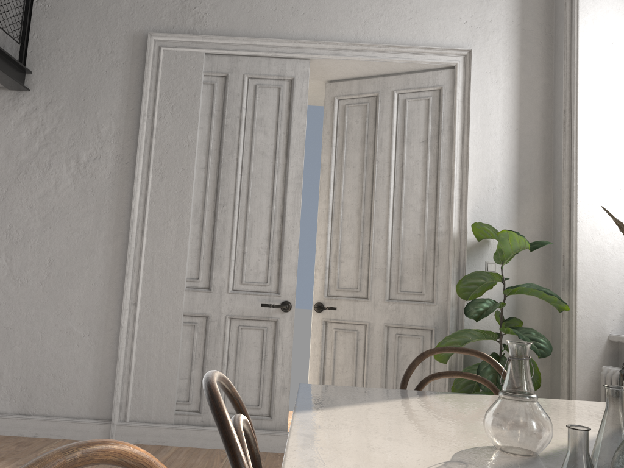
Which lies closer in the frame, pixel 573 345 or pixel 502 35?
pixel 573 345

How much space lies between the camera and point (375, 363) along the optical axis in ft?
13.0

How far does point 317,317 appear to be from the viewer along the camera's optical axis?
13.7ft

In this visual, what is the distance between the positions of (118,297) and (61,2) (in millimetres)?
2264

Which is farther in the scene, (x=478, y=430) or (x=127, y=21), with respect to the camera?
(x=127, y=21)

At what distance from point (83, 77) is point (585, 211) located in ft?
11.9

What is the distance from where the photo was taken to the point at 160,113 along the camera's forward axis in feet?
13.0

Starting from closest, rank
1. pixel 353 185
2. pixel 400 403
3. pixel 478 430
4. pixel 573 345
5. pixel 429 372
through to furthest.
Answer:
1. pixel 478 430
2. pixel 400 403
3. pixel 573 345
4. pixel 429 372
5. pixel 353 185

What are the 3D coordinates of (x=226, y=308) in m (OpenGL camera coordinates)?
(-0.60, -0.50, -3.82)

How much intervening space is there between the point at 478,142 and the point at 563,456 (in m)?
3.13

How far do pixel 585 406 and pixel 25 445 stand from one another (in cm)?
336

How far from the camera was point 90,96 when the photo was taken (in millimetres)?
3979

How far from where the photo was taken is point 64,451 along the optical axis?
18.9 inches

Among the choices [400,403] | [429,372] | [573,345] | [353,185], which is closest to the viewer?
[400,403]

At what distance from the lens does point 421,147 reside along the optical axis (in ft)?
13.2

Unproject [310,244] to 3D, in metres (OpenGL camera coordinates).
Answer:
(-0.13, -0.45, -45.25)

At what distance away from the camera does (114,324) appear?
3799 millimetres

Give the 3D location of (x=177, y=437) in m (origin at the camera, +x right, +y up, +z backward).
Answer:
(-0.92, -1.35, -3.68)

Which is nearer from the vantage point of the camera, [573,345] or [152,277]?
[573,345]

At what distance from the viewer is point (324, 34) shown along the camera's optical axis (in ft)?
13.2

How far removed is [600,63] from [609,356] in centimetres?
191

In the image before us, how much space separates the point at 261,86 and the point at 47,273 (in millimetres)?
2049

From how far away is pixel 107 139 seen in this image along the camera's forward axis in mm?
3942
